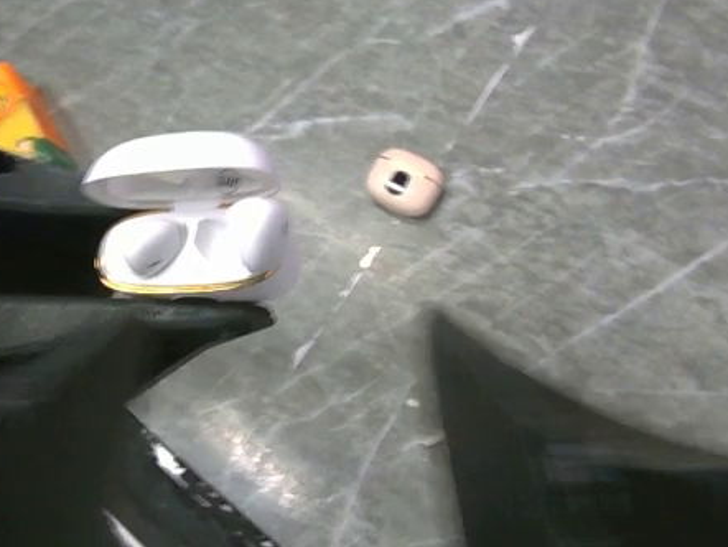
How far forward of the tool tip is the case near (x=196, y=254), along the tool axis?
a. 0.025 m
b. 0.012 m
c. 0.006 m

a.

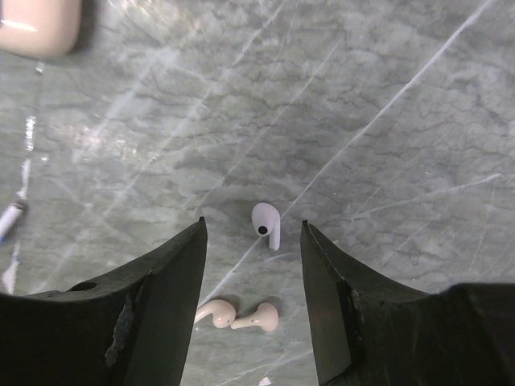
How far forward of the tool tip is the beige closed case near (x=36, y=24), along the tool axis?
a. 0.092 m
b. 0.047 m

b.

